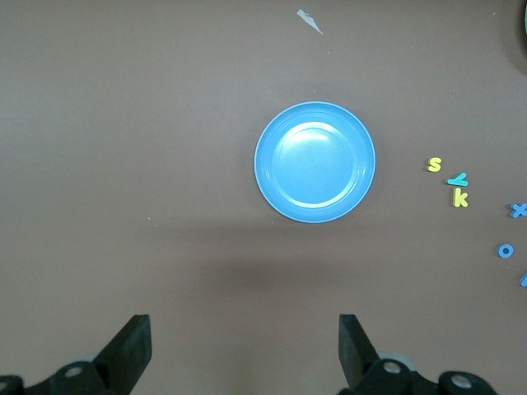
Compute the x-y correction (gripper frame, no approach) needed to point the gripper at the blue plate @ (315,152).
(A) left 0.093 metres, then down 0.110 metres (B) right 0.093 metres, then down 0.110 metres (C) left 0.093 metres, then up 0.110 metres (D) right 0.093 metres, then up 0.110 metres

D

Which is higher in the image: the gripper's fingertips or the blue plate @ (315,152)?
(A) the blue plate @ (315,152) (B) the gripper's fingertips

A

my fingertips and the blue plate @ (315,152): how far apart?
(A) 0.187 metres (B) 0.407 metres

B

